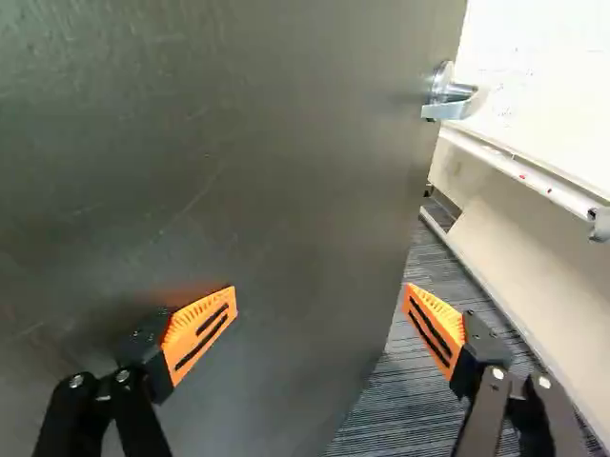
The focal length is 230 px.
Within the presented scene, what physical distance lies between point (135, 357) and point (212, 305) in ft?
0.177

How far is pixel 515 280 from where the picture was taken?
3.407ft

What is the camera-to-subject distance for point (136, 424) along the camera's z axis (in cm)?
8.2

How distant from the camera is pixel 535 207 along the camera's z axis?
0.941 metres

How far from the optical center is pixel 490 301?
1155 millimetres

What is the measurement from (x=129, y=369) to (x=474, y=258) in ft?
5.051

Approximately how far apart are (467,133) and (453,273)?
75.2 cm

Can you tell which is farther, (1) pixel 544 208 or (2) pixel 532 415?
(1) pixel 544 208

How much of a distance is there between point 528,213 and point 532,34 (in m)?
0.663

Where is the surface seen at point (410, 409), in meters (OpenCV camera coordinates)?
(0.366, 0.648, 0.841)

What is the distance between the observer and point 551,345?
2.886 ft

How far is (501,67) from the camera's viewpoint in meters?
0.870

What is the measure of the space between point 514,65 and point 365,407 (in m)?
1.407

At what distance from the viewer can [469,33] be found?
3.320 ft

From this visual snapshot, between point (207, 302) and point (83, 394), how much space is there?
0.070 m

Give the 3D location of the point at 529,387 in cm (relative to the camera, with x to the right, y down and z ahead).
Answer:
(9.7, 6.7, 9.8)

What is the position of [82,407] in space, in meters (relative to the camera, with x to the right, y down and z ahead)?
(-0.092, 0.068, 0.086)

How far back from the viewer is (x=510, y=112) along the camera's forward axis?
2.817ft

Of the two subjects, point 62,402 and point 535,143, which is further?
point 535,143

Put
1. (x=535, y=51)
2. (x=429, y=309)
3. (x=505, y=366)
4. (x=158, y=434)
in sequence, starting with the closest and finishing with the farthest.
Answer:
(x=158, y=434) < (x=505, y=366) < (x=429, y=309) < (x=535, y=51)

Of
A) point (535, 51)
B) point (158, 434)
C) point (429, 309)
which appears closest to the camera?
point (158, 434)

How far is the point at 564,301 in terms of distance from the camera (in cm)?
83.4
